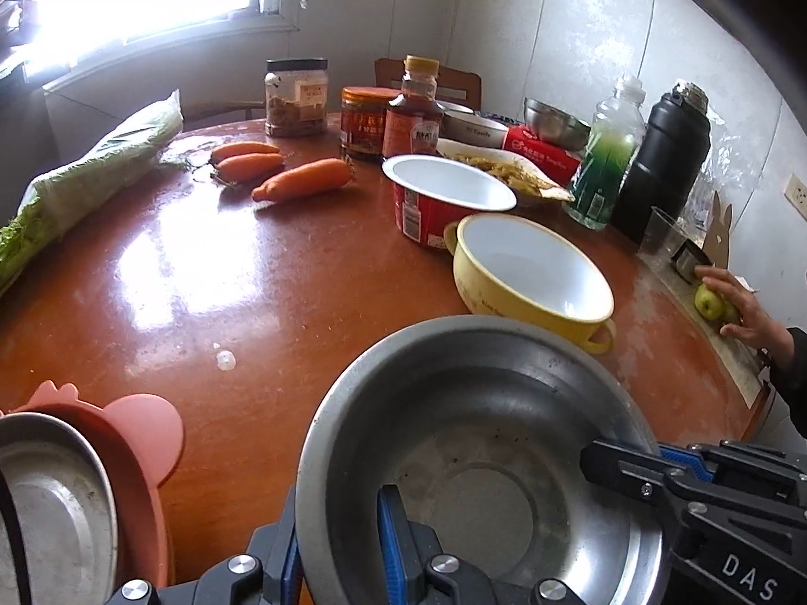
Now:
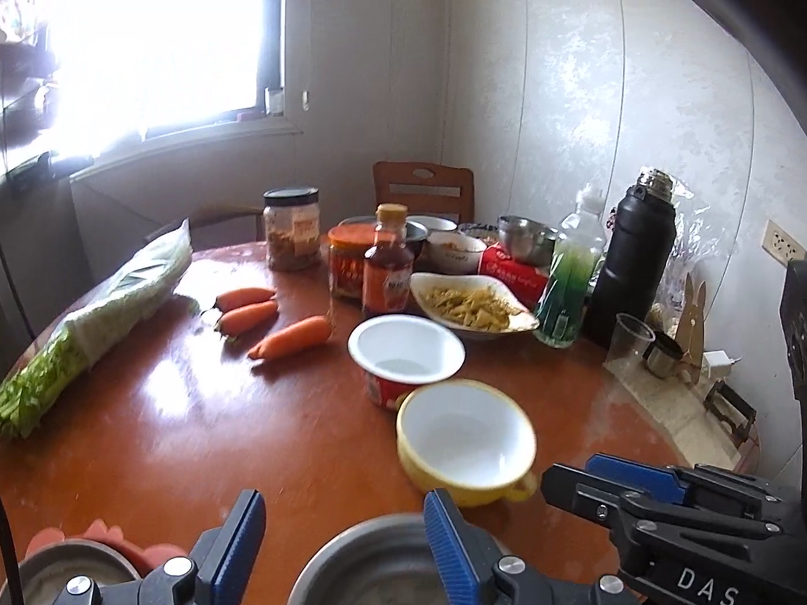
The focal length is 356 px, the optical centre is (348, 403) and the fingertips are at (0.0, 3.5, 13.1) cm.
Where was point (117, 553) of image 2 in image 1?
[68, 421]
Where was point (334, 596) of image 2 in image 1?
[380, 441]
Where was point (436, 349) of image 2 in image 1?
[483, 188]
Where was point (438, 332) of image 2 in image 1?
[481, 175]
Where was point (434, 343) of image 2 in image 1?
[479, 183]
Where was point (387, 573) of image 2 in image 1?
[451, 412]
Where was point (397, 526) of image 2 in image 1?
[466, 332]
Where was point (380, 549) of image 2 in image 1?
[442, 370]
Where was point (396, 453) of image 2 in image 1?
[451, 281]
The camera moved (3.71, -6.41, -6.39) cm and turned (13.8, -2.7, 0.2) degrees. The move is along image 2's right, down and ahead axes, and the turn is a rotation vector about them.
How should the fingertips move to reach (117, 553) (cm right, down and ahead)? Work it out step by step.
Same point in image 1: (68, 421)
Lens distortion: too large to triangulate
Estimated depth ≈ 18.9 cm
Right of the camera ≈ -15.7 cm
Down from the camera ≈ 10.2 cm
From the fingertips = (right, down, depth) - fingertips = (-15.7, 10.2, 18.9) - (0.0, 3.5, 13.1) = (-15.7, 6.7, 5.8) cm
If I closed now, would that point be between the fingertips? no
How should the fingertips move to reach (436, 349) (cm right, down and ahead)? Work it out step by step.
Same point in image 1: (483, 188)
Lens distortion: too large to triangulate
Estimated depth ≈ 36.0 cm
Right of the camera ≈ 9.2 cm
Down from the camera ≈ -5.6 cm
From the fingertips = (right, down, depth) - fingertips = (9.2, -5.6, 36.0) - (0.0, 3.5, 13.1) = (9.2, -9.1, 22.9) cm
If I closed now, would that point be between the fingertips? no
